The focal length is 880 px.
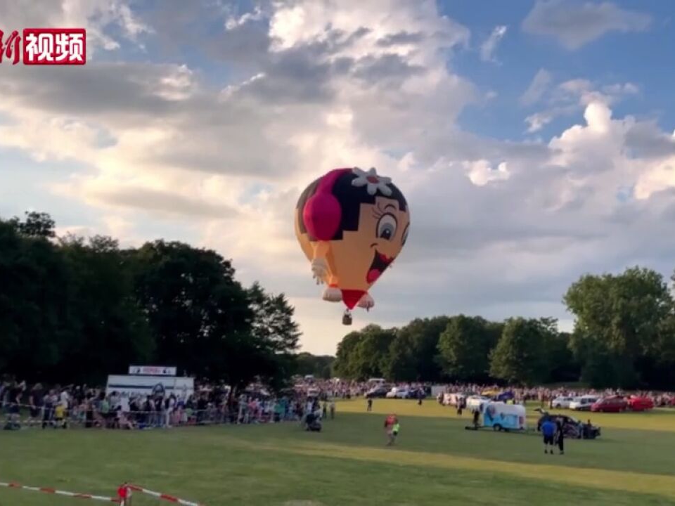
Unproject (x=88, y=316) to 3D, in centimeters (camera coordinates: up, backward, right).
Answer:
(-381, -5297, -1486)

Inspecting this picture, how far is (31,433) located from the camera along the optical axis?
2952 cm

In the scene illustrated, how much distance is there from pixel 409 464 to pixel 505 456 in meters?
5.98

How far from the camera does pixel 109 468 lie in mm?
20244

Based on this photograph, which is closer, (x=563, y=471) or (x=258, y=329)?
(x=563, y=471)

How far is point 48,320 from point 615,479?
3240cm

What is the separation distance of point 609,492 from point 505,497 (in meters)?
3.03

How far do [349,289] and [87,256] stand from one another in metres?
29.8

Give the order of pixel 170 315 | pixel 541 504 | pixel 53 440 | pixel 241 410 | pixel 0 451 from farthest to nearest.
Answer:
pixel 170 315
pixel 241 410
pixel 53 440
pixel 0 451
pixel 541 504

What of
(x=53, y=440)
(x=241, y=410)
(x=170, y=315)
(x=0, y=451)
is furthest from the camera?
(x=170, y=315)

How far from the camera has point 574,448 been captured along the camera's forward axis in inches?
1327

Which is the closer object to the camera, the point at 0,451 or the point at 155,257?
the point at 0,451

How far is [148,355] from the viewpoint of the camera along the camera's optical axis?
2183 inches

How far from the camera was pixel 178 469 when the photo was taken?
20.7 meters

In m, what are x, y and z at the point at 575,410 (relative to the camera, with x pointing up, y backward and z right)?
(-13.26, -73.21, 20.07)

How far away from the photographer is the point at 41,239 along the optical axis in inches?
1900

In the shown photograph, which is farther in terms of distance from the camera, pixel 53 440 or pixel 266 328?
pixel 266 328

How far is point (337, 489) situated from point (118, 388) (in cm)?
2378

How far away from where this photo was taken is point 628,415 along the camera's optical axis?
69097 millimetres

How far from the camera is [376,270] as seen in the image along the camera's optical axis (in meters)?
31.3

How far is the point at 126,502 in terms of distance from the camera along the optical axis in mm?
13915

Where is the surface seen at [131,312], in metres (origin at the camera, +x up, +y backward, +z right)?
(-3.75, -55.78, -12.97)

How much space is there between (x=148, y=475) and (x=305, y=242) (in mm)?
13779
